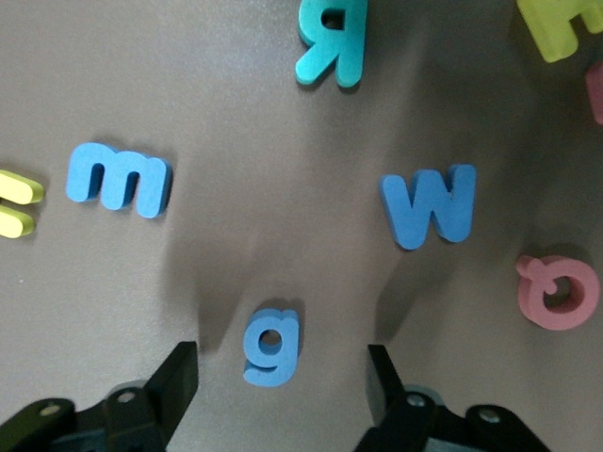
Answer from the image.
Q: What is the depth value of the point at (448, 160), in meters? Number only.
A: 0.153
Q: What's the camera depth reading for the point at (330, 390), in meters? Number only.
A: 0.168
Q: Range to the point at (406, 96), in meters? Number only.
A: 0.148
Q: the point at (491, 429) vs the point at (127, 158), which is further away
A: point at (127, 158)
